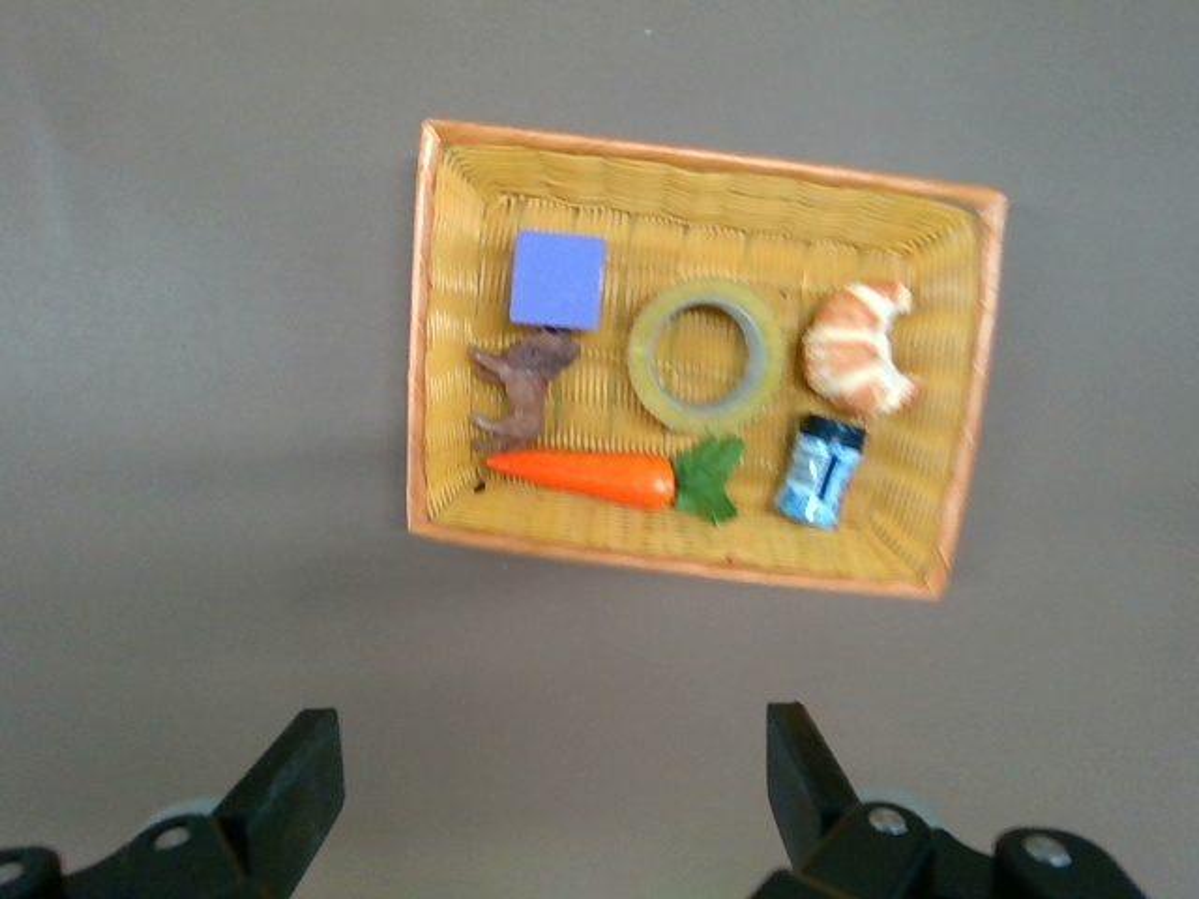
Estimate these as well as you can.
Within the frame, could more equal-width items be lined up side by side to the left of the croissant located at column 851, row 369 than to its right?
yes
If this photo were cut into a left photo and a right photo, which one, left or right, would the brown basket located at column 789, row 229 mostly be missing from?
left
